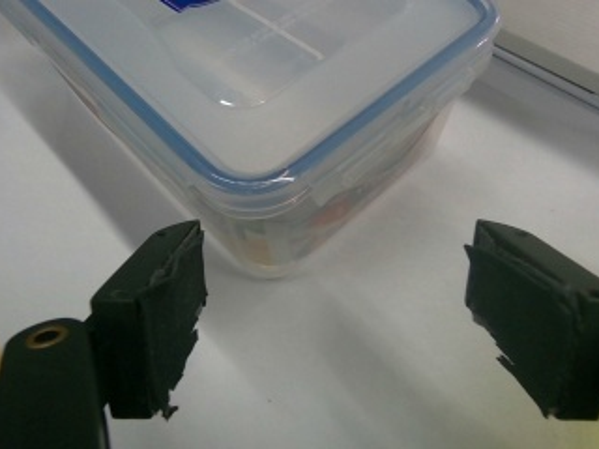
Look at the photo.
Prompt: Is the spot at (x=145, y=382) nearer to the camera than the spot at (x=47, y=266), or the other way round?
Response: the spot at (x=145, y=382)

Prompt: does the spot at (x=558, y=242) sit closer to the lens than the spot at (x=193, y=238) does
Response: no

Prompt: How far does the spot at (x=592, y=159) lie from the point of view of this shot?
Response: 18.9 cm

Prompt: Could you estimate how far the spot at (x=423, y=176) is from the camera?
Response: 18.8 cm

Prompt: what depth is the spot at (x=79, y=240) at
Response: 17.8 cm

